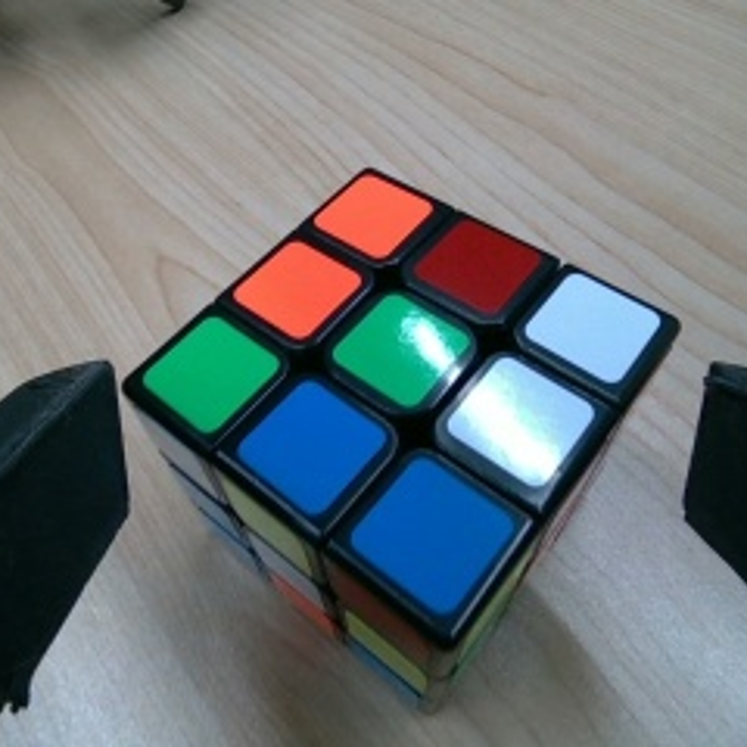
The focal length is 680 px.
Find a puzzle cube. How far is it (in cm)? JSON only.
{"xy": [399, 421], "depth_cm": 8.1}
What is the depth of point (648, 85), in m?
0.212
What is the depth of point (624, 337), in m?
0.091
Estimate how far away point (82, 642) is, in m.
0.128
